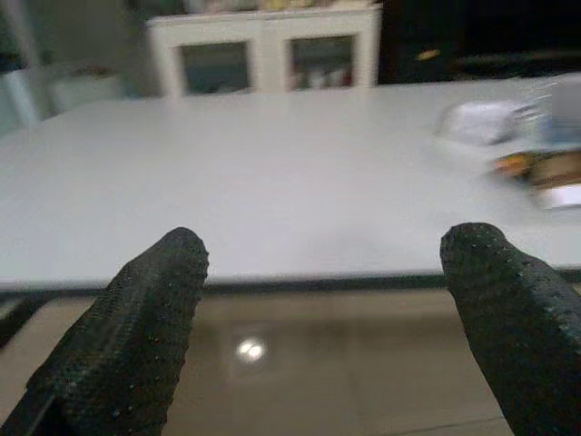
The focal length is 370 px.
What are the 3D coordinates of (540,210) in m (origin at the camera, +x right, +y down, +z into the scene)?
(0.228, -0.008, 0.336)

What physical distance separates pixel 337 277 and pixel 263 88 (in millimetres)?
1007

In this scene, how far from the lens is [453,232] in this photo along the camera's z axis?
0.317 feet

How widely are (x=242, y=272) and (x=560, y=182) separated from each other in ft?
0.972

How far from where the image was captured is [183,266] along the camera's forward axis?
86 mm

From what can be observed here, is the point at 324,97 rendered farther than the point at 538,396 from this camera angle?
Yes

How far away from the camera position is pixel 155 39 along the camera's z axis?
1.050 m

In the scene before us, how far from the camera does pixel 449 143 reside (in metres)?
0.503

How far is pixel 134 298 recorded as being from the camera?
6.7cm

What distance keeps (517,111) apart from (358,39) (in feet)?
2.524

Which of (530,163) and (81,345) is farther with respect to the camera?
(530,163)

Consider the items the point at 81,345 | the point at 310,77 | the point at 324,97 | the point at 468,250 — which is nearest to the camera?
the point at 81,345

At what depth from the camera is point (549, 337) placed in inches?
2.40

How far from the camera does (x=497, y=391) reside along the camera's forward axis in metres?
0.075

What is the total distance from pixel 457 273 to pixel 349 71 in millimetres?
1185

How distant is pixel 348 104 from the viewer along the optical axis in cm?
84.8

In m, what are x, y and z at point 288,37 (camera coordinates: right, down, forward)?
(-0.012, -0.535, 1.087)

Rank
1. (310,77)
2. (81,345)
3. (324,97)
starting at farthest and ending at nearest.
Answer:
(310,77)
(324,97)
(81,345)

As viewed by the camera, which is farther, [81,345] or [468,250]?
[468,250]

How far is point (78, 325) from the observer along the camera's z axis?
0.063 meters

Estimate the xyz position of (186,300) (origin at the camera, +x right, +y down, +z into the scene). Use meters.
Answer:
(-0.025, 0.019, 0.087)

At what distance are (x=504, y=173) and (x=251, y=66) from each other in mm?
912

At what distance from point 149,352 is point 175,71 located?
1.184 metres
